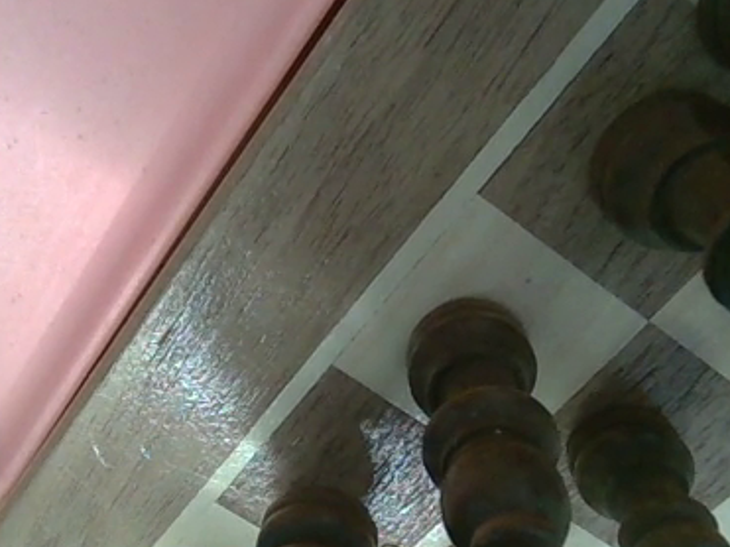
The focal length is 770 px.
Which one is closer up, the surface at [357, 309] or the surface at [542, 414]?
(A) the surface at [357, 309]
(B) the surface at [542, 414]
(B) the surface at [542, 414]
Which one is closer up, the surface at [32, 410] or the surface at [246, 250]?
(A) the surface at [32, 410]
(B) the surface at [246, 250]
(B) the surface at [246, 250]
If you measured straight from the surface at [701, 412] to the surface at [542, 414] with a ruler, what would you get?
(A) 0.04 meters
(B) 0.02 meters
(A) 0.04 meters
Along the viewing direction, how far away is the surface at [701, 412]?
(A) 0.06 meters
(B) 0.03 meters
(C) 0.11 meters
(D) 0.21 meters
(C) 0.11 meters
